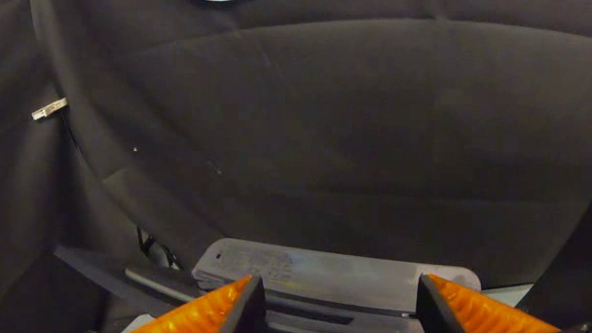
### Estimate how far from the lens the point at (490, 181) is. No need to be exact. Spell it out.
Fifty-one centimetres.

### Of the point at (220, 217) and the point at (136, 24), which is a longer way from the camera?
The point at (220, 217).

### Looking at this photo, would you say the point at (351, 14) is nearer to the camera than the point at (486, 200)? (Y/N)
Y.

